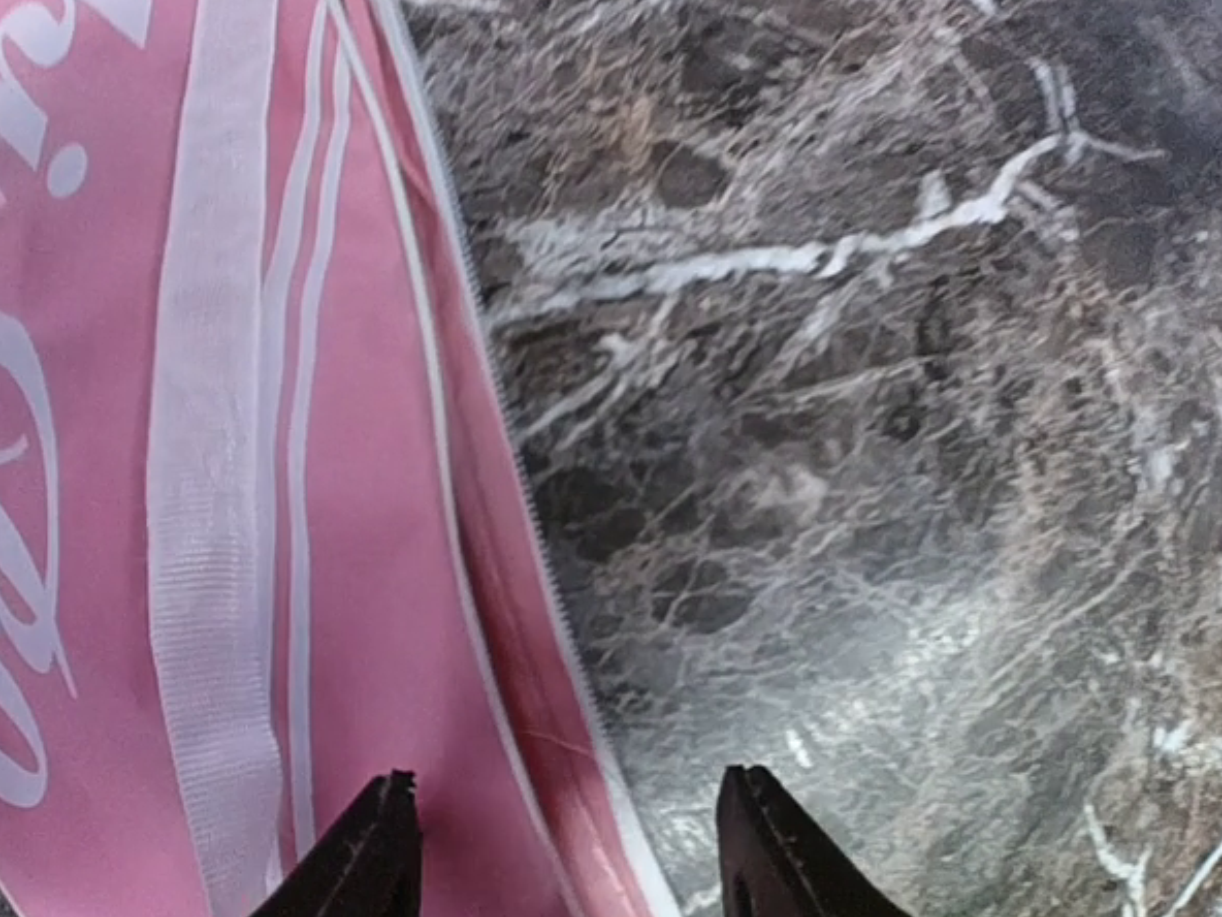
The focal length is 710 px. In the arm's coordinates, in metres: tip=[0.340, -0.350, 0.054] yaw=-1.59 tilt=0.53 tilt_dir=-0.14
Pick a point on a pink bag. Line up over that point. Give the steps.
Pink bag: pixel (230, 581)
Going straight down, the gripper lands at: (559, 745)
Offset right in the image ≈ -0.057 m
Offset up in the image ≈ 0.031 m
Image right, in the arm's axes = (cos(yaw), sin(yaw)) = (cos(-1.59), sin(-1.59)) = (-0.019, -1.000)
Image up, in the arm's axes = (-sin(yaw), cos(yaw)) = (1.000, -0.019)
Move = offset right × image right + offset up × image up = -0.057 × (-0.019, -1.000) + 0.031 × (1.000, -0.019) = (0.032, 0.056) m
Goal = tip + move = (0.340, -0.350) + (0.032, 0.056) = (0.372, -0.294) m
Length of the move = √(0.032² + 0.056²) = 0.064 m
Lined up before moving (within 0.02 m)? 0.064 ≥ 0.02, so no
